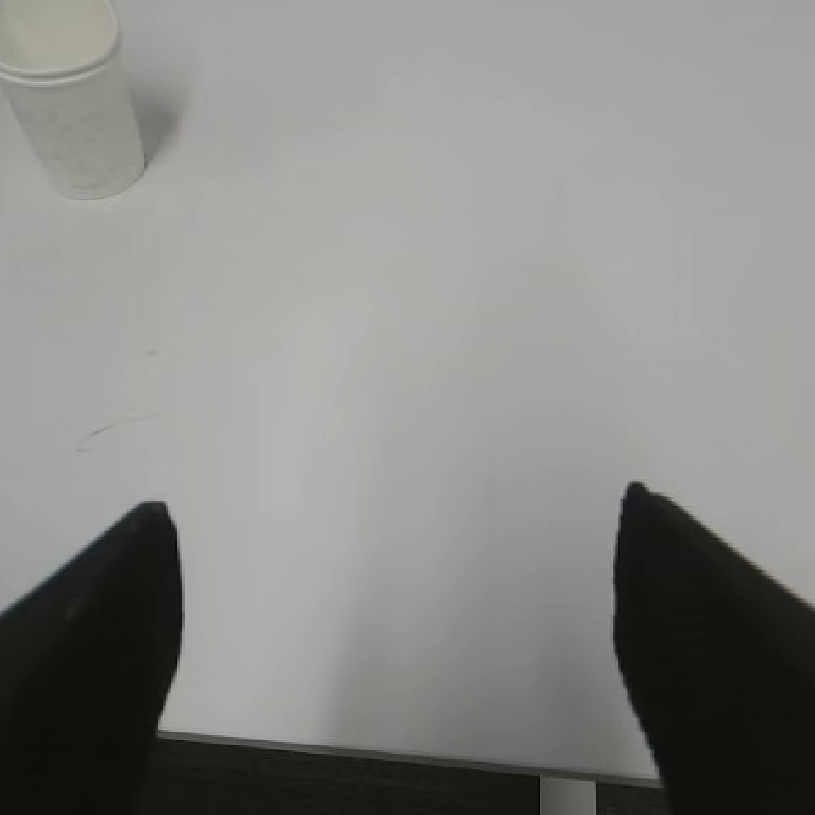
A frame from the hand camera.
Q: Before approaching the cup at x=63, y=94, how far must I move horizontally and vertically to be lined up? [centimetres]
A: 14.7 cm left / 3.2 cm up
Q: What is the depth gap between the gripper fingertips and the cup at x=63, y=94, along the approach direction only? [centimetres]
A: 30.8 cm
